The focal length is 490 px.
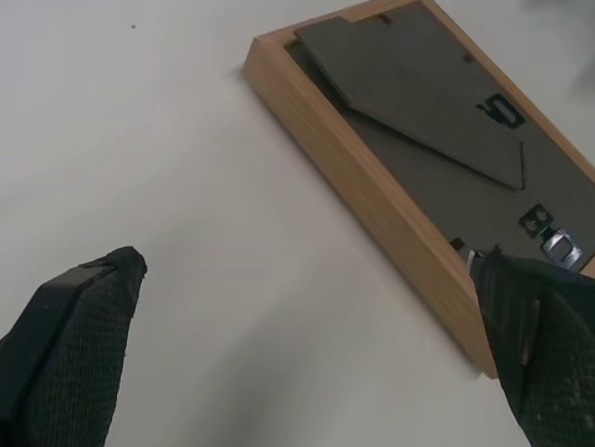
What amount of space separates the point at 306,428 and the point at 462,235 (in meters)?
0.09

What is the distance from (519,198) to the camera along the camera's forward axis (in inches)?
8.57

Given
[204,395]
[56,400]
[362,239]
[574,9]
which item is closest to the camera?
[56,400]

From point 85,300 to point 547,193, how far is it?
0.21 meters

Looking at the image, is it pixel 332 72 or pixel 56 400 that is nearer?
pixel 56 400

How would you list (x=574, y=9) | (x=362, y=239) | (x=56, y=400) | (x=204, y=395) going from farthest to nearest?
(x=574, y=9) → (x=362, y=239) → (x=204, y=395) → (x=56, y=400)

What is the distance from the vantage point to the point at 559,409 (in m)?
0.07

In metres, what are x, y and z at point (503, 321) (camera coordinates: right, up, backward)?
(0.036, -0.017, -0.088)

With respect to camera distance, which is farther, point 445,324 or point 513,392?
point 445,324

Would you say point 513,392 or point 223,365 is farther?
point 223,365

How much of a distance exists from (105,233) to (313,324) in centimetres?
8.2

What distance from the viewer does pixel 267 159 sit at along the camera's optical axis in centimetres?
21.3

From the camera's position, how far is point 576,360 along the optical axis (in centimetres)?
6.9

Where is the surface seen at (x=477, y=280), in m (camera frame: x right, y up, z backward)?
(0.036, -0.012, -0.101)

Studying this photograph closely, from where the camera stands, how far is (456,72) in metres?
0.24

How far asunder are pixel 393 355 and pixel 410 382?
11mm

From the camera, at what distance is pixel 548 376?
0.07 metres

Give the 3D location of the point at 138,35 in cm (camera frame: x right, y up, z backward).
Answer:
(-7.1, 8.5, -21.6)

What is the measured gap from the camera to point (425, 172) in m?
0.20

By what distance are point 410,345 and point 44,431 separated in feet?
0.52

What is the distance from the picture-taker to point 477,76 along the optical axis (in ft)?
0.82

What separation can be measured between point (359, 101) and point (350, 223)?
0.05 m

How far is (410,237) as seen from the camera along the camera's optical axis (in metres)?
0.19
